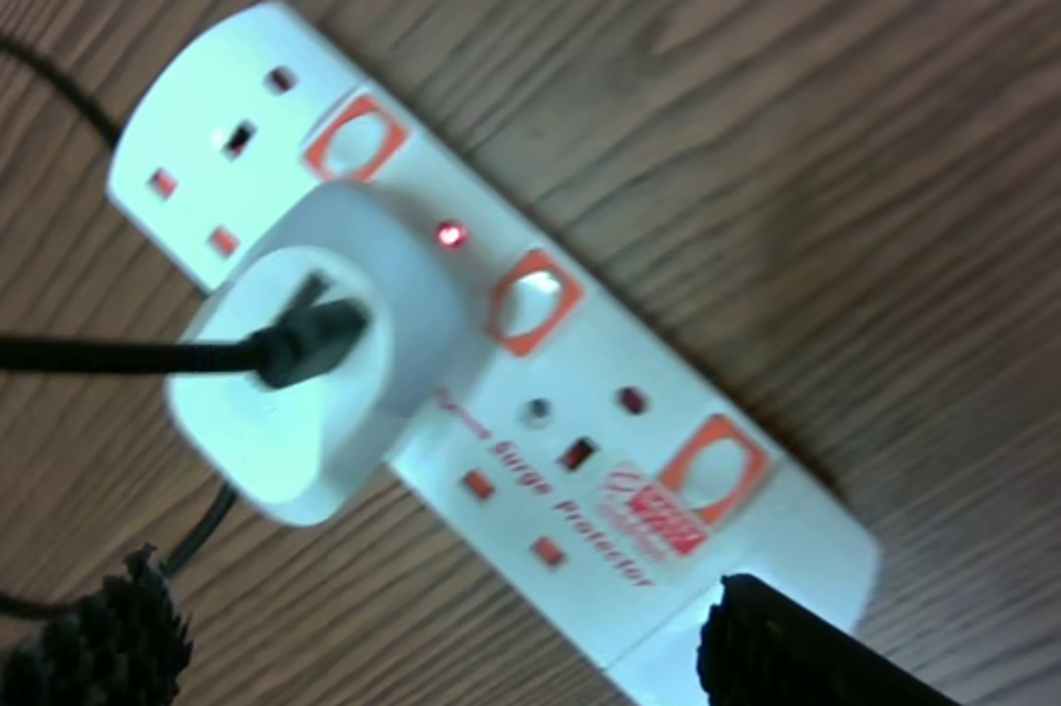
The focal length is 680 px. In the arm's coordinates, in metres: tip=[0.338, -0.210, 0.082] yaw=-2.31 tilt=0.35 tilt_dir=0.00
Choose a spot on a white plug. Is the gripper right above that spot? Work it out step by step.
White plug: pixel (288, 444)
Going straight down, the gripper lands at: (524, 465)
Offset right in the image ≈ -0.041 m
Offset up in the image ≈ 0.012 m
Image right, in the arm's axes = (cos(yaw), sin(yaw)) = (cos(-2.31), sin(-2.31)) = (-0.674, -0.739)
Image up, in the arm's axes = (-sin(yaw), cos(yaw)) = (0.739, -0.674)
Move = offset right × image right + offset up × image up = -0.041 × (-0.674, -0.739) + 0.012 × (0.739, -0.674) = (0.037, 0.022) m
Target = tip + move = (0.338, -0.210) + (0.037, 0.022) = (0.375, -0.188) m
Length of the move = √(0.037² + 0.022²) = 0.043 m
Lined up (within 0.02 m)? 0.043 ≥ 0.02, so no
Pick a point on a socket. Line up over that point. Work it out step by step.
Socket: pixel (633, 435)
Going straight down, the gripper lands at: (524, 465)
Offset right in the image ≈ 0.024 m
Offset up in the image ≈ 0.008 m
Image right, in the arm's axes = (cos(yaw), sin(yaw)) = (cos(-2.31), sin(-2.31)) = (-0.674, -0.739)
Image up, in the arm's axes = (-sin(yaw), cos(yaw)) = (0.739, -0.674)
Move = offset right × image right + offset up × image up = 0.024 × (-0.674, -0.739) + 0.008 × (0.739, -0.674) = (-0.010, -0.023) m
Target = tip + move = (0.338, -0.210) + (-0.010, -0.023) = (0.328, -0.233) m
Length of the move = √((-0.010)² + (-0.023)²) = 0.025 m
Lined up to begin with (within 0.02 m)? 0.025 ≥ 0.02, so no
